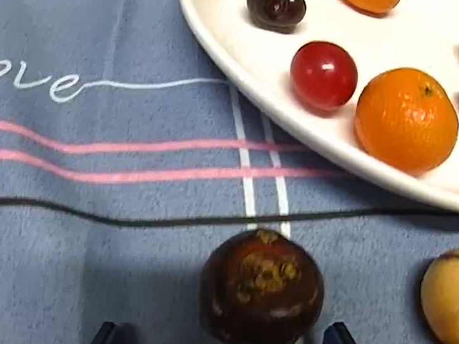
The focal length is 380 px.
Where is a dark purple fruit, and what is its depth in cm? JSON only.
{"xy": [261, 285], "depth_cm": 12.0}
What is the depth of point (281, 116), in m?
0.130
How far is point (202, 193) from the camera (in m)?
0.151
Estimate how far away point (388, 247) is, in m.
0.151
